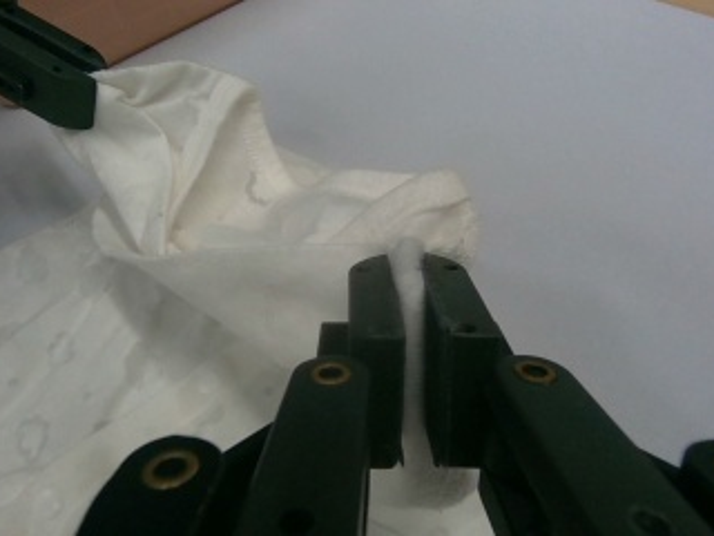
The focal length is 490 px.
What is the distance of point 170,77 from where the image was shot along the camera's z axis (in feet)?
0.559

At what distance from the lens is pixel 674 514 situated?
0.154 feet

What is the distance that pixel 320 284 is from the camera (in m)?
0.131

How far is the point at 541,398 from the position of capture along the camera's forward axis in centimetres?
6.6

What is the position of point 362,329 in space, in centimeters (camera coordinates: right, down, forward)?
(0.1, 1.0, 8.0)

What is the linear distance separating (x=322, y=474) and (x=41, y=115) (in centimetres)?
17.5

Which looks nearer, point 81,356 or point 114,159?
point 114,159

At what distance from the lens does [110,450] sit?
0.167 meters

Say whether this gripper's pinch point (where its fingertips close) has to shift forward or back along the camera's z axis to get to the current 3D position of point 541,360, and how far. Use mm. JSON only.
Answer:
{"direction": "back", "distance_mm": 37}

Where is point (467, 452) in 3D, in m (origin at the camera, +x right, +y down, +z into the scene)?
(0.018, 0.029, 0.077)

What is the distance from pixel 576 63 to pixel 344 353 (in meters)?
0.259

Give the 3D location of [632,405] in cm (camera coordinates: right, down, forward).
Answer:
(8.8, 4.4, 15.3)

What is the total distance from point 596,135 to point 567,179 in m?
0.035

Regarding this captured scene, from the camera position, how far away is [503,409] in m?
0.067

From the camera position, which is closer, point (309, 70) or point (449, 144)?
point (449, 144)

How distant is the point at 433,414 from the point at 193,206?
12.6cm

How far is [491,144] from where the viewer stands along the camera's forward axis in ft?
0.784

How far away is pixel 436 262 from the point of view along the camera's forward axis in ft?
0.349

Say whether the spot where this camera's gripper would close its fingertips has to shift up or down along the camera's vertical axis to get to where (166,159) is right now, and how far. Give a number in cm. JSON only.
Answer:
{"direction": "up", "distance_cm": 4.7}

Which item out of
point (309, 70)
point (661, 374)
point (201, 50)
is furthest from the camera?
point (201, 50)

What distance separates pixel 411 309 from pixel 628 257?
0.135 m

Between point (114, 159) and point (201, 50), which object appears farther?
point (201, 50)

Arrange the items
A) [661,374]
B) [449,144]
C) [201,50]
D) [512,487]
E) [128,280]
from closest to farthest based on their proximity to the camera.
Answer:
[512,487], [661,374], [128,280], [449,144], [201,50]

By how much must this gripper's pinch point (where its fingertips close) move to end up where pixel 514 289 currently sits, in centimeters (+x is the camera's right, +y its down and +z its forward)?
(5.1, 0.0, 7.3)

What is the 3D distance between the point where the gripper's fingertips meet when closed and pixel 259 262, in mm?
46

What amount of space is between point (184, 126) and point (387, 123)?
0.121 metres

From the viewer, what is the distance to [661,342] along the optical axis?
0.164m
